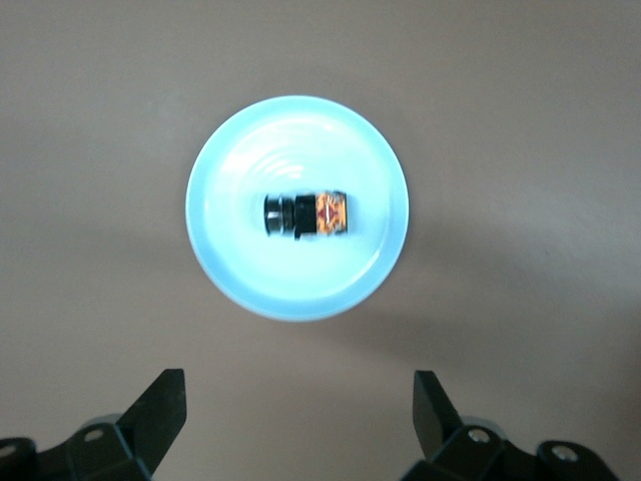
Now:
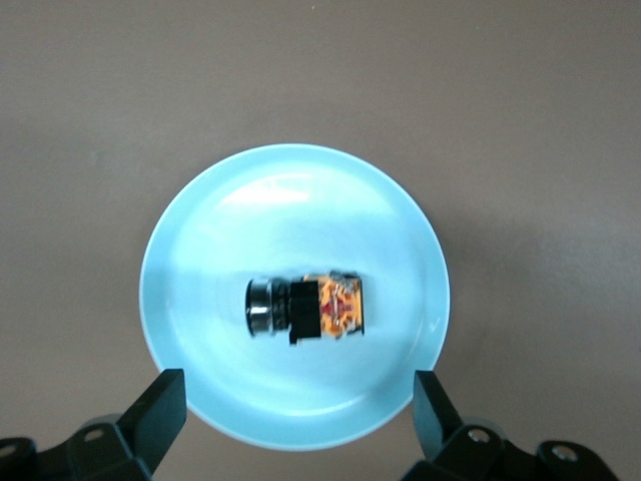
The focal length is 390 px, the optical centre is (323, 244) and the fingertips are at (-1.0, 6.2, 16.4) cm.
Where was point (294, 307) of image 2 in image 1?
[298, 213]
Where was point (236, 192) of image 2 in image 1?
[255, 133]
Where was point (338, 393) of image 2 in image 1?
[329, 277]
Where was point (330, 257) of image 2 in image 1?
[324, 181]
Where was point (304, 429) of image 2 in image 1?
[307, 303]
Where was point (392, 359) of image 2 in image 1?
[366, 252]
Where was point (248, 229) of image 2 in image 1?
[265, 161]
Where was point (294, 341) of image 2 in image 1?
[298, 236]
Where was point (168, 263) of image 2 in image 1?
[206, 185]
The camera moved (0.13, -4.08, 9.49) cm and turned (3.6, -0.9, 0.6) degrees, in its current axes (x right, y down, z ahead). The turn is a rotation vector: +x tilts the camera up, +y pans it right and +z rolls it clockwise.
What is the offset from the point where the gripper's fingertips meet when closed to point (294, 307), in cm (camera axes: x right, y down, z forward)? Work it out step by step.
In image 1: (298, 213)
Lens distortion: small
Corrected for the turn = (298, 213) rotated by (-3.6, 0.9, -0.6) degrees = (304, 238)
Parallax in y = 238 - 307 = -69 px
Pixels from centre = 238 - 244 = -6 px
Depth = (focal length * move down - pixels from centre * move ahead) / parallax = (390 * (-4.08) - (-6) * 9.49) / (-69) = (-1591.2 - (-56.94)) / (-69) = -1534.26 / (-69) = 22.2 cm
Right of the camera = (x - centre x) * depth / focal length = (294 - 323) * 22.2 / 390 = -1.7 cm
Down from the camera = (y - centre y) * depth / focal length = (307 - 244) * 22.2 / 390 = 3.6 cm
From the fingertips = (right, down, depth) - fingertips = (-1.7, 3.6, 22.2) - (-1.0, 6.2, 16.4) = (-0.7, -2.6, 5.8) cm
Between the fingers? no
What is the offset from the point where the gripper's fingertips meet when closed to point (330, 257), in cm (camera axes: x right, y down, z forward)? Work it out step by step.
In image 1: (324, 181)
Lens distortion: small
Corrected for the turn = (324, 181) rotated by (-3.6, 0.9, -0.6) degrees = (330, 206)
Parallax in y = 206 - 257 = -51 px
Pixels from centre = 206 - 244 = -38 px
Depth = (focal length * move down - pixels from centre * move ahead) / parallax = (390 * (-4.08) - (-38) * 9.49) / (-51) = (-1591.2 - (-360.62)) / (-51) = -1230.58 / (-51) = 24.1 cm
Right of the camera = (x - centre x) * depth / focal length = (330 - 323) * 24.1 / 390 = 0.4 cm
Down from the camera = (y - centre y) * depth / focal length = (257 - 244) * 24.1 / 390 = 0.8 cm
From the fingertips = (right, down, depth) - fingertips = (0.4, 0.8, 24.1) - (-1.0, 6.2, 16.4) = (1.4, -5.4, 7.7) cm
Between the fingers? no
